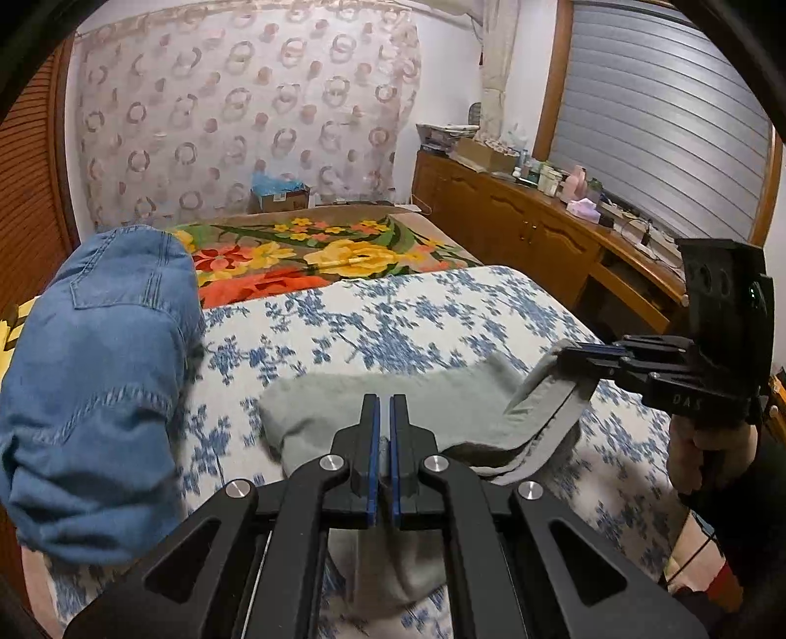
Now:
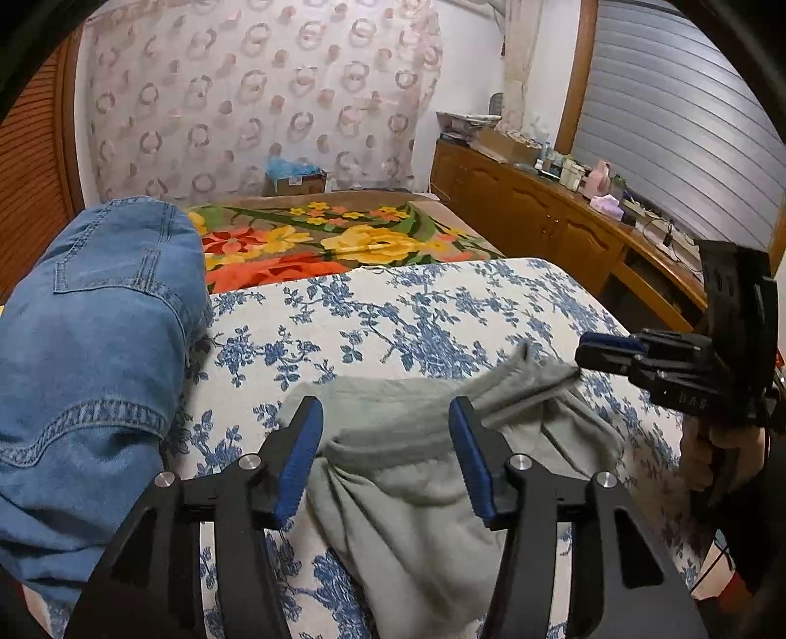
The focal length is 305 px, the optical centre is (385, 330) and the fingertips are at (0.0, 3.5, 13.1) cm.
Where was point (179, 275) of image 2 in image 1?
[178, 293]
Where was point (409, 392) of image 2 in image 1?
[367, 386]
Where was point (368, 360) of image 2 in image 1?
[335, 361]
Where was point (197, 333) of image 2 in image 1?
[193, 341]
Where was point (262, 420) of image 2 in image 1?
[247, 411]
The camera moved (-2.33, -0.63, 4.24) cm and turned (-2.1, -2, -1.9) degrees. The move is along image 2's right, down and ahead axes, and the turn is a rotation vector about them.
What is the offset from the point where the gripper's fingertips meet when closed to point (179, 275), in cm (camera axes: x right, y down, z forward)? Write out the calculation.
Match in image 1: (178, 293)
Lens distortion: too large to triangulate
Depth by eye ≈ 15.7 cm
Right of the camera ≈ -12.9 cm
Down from the camera ≈ -3.5 cm
From the fingertips = (right, down, depth) − fingertips = (-12.9, -3.5, 15.7) − (0.0, 3.5, 13.1) = (-12.9, -7.0, 2.6) cm
Between the fingers? no
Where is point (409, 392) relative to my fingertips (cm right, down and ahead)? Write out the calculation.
Match in image 1: (367, 386)
Lens distortion: small
Without the rotation = (367, 386) rotated by (2.1, 2, 1.9) degrees = (376, 374)
Shift in x = 376 − 409 = -33 px
Pixels from centre = 376 − 385 = -9 px
Depth = (focal length × move right − pixels from centre × move ahead) / shift = (305 × (-2.33) − (-9) × 4.24) / (-33) = (-710.65 − (-38.16)) / (-33) = -672.49 / (-33) = 20.4 cm
Right of the camera = (x − centre x) × depth / focal length = (409 − 385) × 20.4 / 305 = 1.6 cm
Down from the camera = (y − centre y) × depth / focal length = (392 − 330) × 20.4 / 305 = 4.1 cm
From the fingertips = (right, down, depth) − fingertips = (1.6, 4.1, 20.4) − (0.0, 3.5, 13.1) = (1.6, 0.6, 7.3) cm
Between the fingers? no
